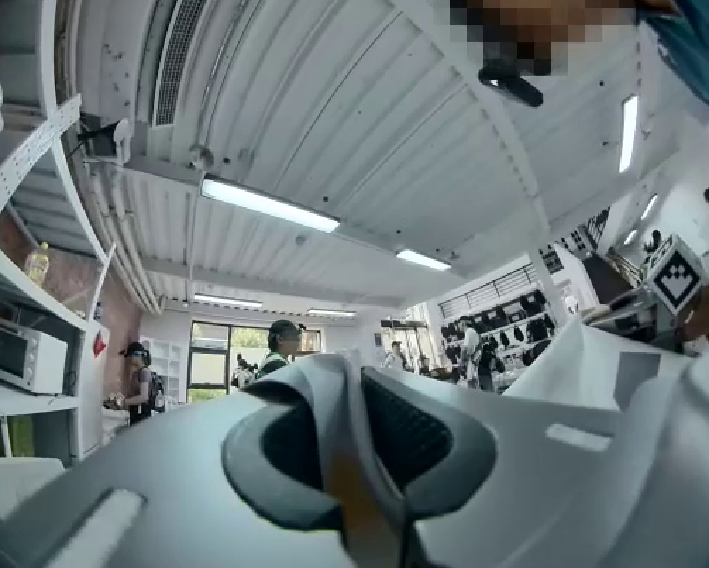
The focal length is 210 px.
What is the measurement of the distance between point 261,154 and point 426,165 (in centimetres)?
152.7

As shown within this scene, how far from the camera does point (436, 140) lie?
158.1 cm

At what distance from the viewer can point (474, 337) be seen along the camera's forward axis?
278.3cm

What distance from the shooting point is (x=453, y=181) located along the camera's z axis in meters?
2.041

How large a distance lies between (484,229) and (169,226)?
436.6 centimetres

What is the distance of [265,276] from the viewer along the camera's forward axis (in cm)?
347.4

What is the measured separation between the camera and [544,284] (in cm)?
310.2

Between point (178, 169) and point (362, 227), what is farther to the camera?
point (362, 227)

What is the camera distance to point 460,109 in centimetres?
130.5

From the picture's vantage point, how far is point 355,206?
2250mm

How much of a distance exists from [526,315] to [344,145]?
3.581 meters

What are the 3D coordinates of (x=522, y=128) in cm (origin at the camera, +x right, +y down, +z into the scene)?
(165.3, -148.9, 143.8)

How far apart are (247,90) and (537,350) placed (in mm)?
3842

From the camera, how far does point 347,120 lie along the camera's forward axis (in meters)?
1.363

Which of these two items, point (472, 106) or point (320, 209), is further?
point (320, 209)

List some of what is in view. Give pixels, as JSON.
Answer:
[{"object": "cloth", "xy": [344, 517]}]

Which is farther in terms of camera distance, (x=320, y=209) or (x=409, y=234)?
(x=409, y=234)

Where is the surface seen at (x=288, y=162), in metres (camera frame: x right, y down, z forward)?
(-0.580, -1.051, 1.635)
